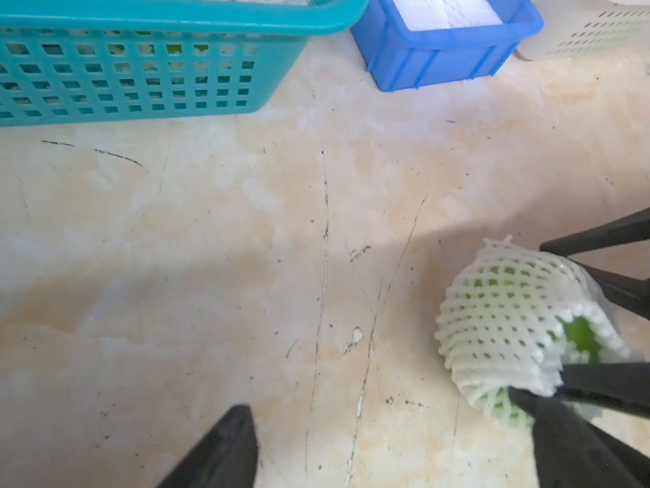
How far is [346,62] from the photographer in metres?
0.30

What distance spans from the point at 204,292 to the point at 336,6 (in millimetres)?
144

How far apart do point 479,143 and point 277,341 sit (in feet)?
0.65

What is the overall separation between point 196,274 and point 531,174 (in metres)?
0.24

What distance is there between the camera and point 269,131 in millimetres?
267

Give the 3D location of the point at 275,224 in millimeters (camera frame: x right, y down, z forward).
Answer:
(-26, -12, 247)

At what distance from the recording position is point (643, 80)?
38.2cm

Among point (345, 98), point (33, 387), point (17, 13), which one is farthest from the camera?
point (345, 98)

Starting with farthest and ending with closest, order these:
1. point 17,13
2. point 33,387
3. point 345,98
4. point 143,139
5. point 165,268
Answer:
1. point 345,98
2. point 143,139
3. point 165,268
4. point 33,387
5. point 17,13

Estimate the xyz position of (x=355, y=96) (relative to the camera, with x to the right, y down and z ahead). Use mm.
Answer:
(23, -100, 290)

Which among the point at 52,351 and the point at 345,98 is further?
the point at 345,98

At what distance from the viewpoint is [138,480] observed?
0.652 feet

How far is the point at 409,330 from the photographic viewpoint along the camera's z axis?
241 mm

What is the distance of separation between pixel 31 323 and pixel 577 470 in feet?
0.71

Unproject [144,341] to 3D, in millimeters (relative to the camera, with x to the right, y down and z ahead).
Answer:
(-80, 40, 216)

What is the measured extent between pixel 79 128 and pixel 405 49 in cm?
19.1

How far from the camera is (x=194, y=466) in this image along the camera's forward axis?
0.08 meters

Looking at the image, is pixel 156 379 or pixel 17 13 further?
pixel 156 379

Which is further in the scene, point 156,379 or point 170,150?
point 170,150

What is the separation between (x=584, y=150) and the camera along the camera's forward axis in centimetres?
32.4

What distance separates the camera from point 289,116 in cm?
27.3

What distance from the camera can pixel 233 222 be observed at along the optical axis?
243 millimetres

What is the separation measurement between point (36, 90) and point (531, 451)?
0.970 ft
